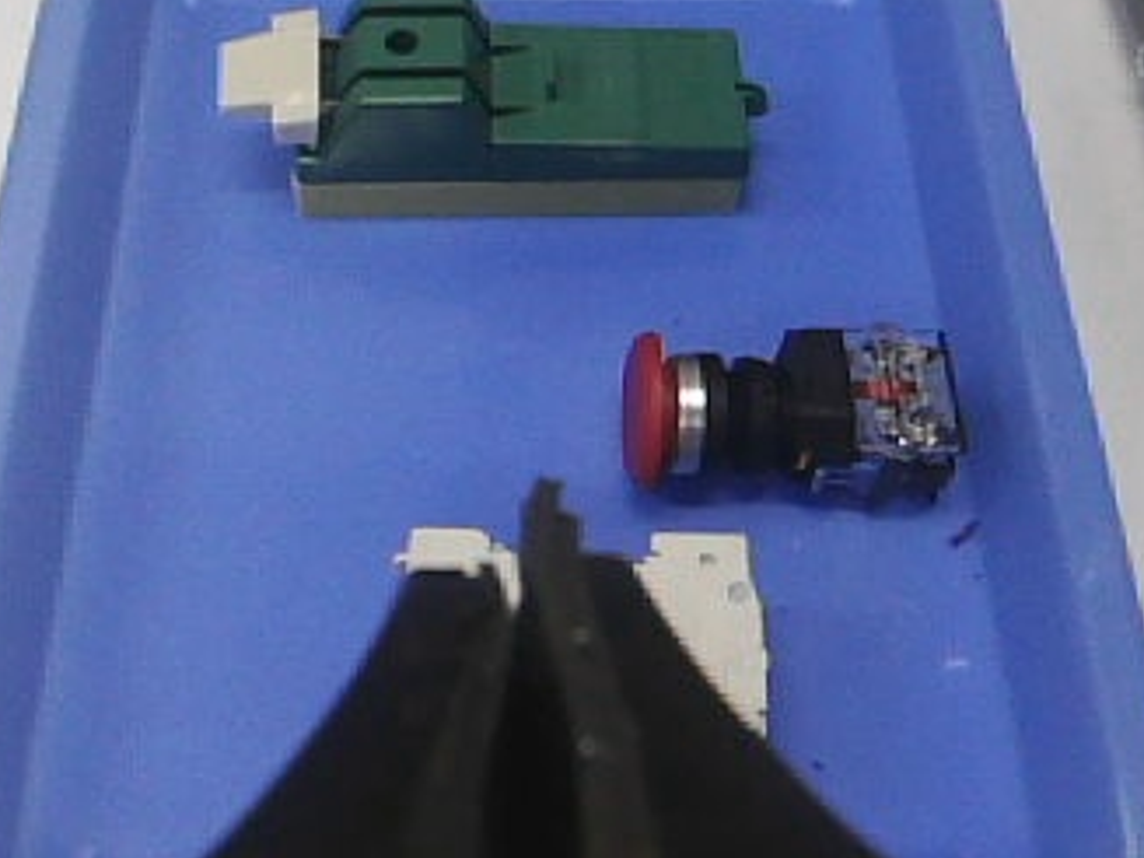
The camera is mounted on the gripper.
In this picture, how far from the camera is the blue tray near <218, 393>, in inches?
16.8 in

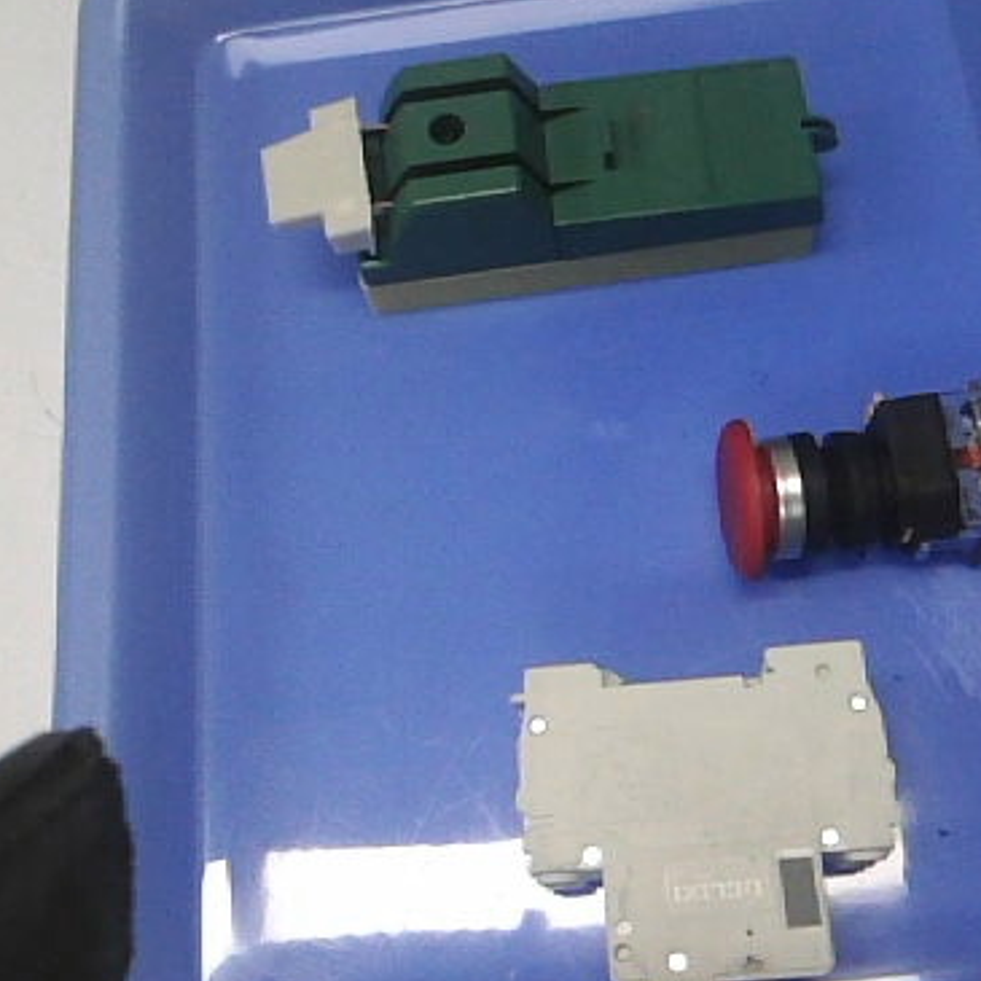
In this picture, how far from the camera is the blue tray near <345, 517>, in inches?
13.2 in

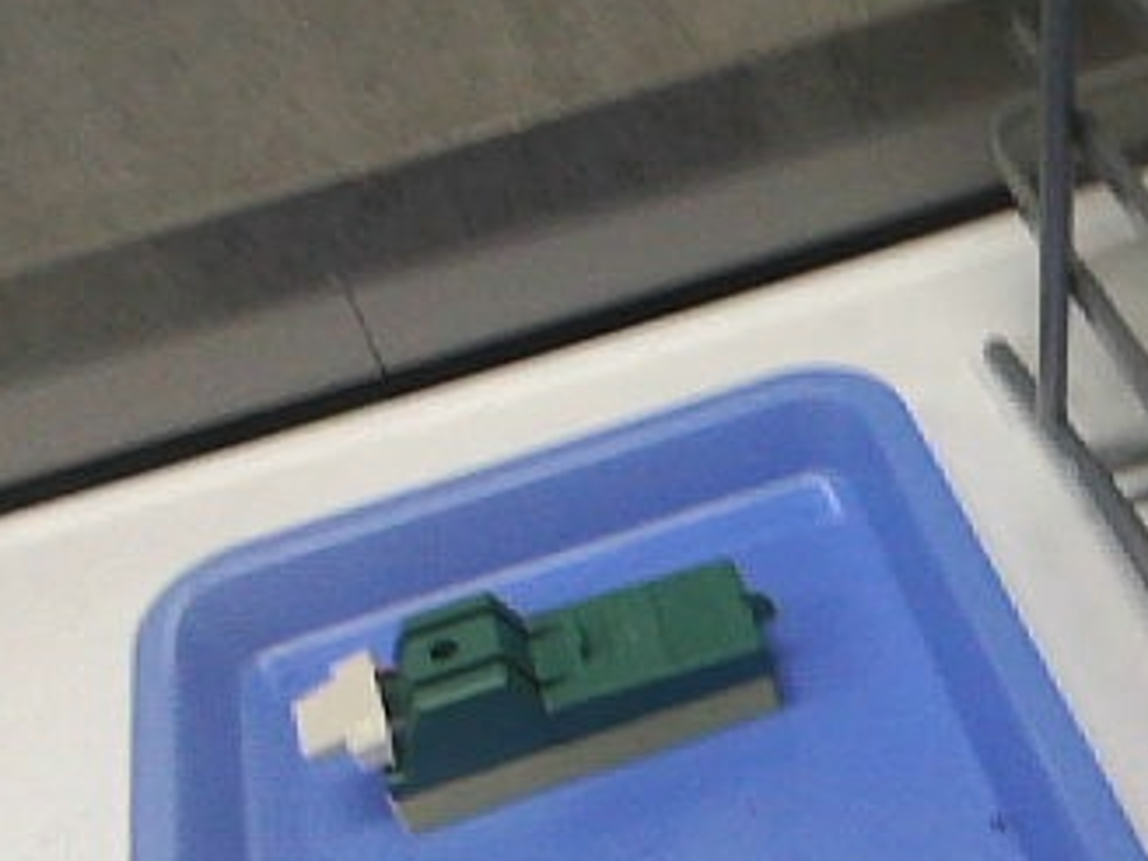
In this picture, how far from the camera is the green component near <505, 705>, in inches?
19.2 in

